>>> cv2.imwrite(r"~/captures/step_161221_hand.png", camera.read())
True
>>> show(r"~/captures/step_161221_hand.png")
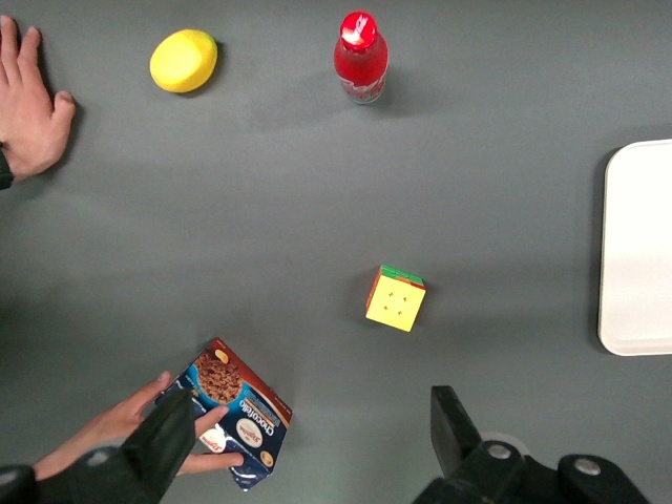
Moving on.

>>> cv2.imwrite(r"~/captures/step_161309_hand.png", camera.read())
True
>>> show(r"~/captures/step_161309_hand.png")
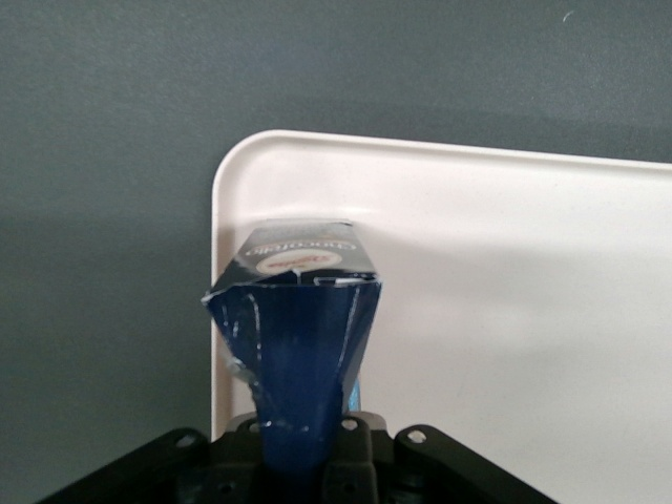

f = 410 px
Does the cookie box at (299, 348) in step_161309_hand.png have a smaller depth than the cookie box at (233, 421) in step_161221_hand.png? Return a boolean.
true

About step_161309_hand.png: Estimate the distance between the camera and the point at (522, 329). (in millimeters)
approx. 220 mm

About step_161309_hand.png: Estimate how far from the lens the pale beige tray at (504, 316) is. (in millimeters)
approx. 218 mm

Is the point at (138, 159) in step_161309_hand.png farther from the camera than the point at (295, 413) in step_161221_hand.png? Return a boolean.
false

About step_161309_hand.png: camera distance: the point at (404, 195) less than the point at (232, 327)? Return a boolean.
false

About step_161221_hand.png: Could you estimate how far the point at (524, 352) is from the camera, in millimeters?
approx. 572 mm

